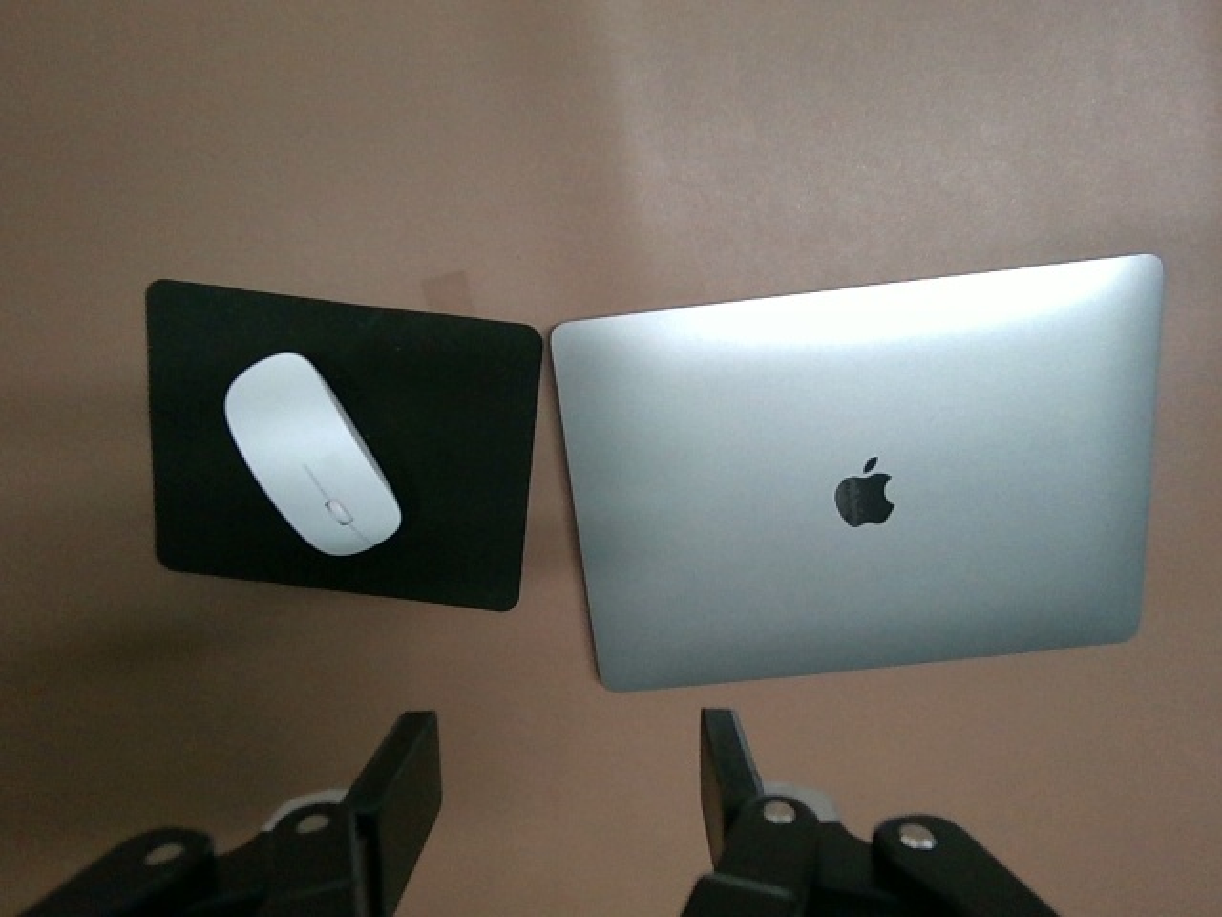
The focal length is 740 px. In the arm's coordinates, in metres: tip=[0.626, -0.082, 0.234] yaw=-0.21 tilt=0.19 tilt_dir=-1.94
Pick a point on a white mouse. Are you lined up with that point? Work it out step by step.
White mouse: pixel (312, 453)
Where the gripper would land: (610, 464)
Offset right in the picture ≈ -0.150 m
Offset up in the picture ≈ 0.012 m
Picture right, in the arm's axes = (cos(yaw), sin(yaw)) = (cos(-0.21), sin(-0.21)) = (0.978, -0.208)
Picture up, in the arm's axes = (-sin(yaw), cos(yaw)) = (0.208, 0.978)
Move = offset right × picture right + offset up × picture up = -0.150 × (0.978, -0.208) + 0.012 × (0.208, 0.978) = (-0.144, 0.043) m
New position = tip + move = (0.626, -0.082) + (-0.144, 0.043) = (0.482, -0.039) m
Length of the move = √((-0.144)² + 0.043²) = 0.150 m
Lined up (within 0.02 m)? 0.150 ≥ 0.02, so no
